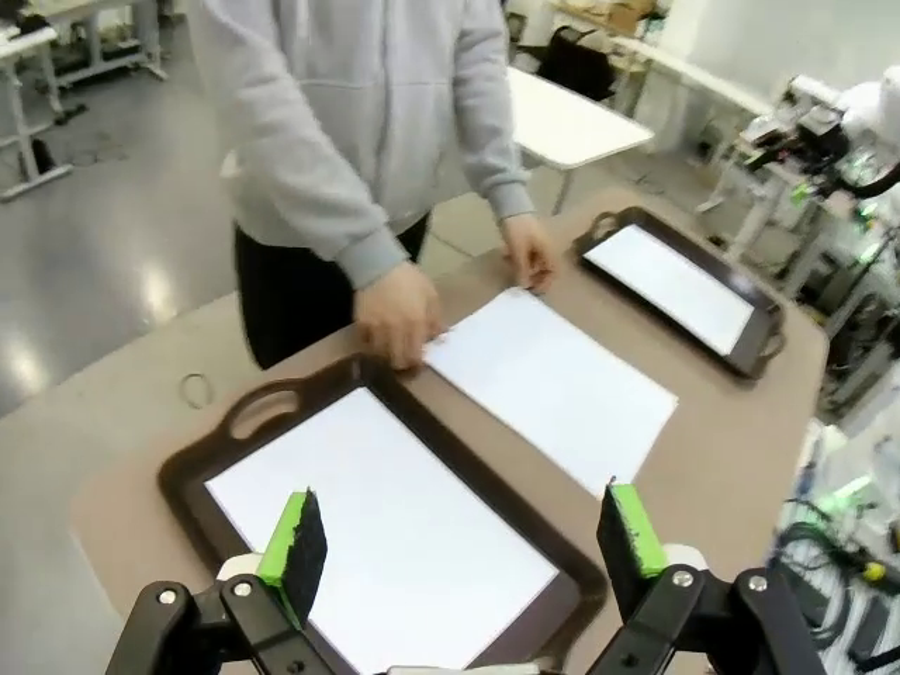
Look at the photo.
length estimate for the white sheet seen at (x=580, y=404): 30.1 cm
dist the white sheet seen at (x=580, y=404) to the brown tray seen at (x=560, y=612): 27.2 cm
